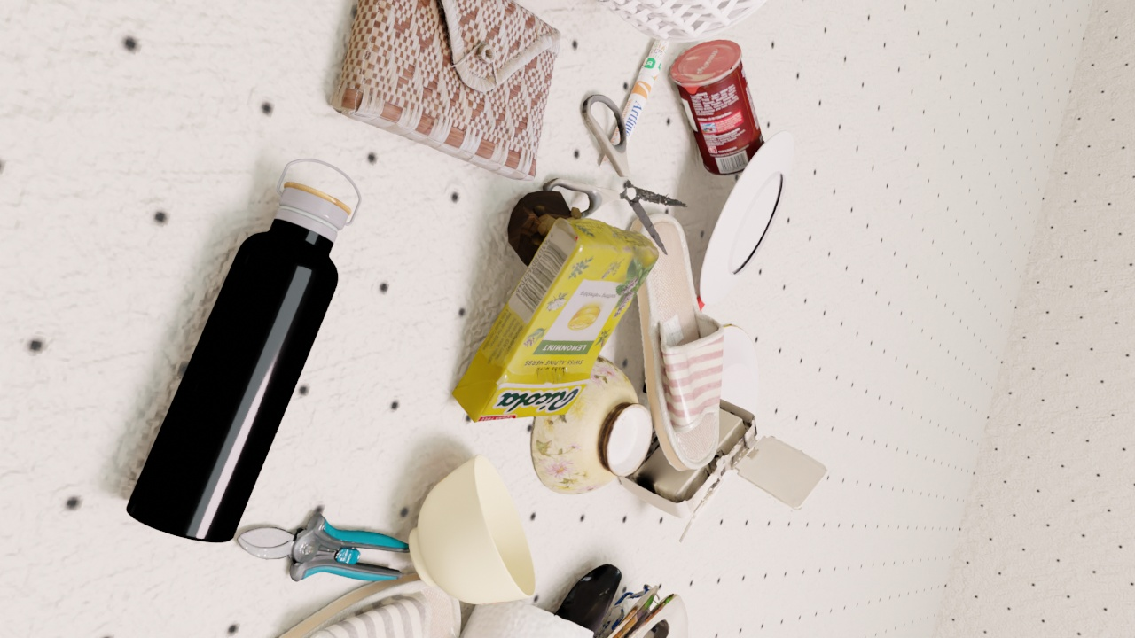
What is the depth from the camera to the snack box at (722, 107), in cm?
83.8
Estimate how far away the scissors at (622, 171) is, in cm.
74.3
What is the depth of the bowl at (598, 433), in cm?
79.0
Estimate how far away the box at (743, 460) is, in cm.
87.4
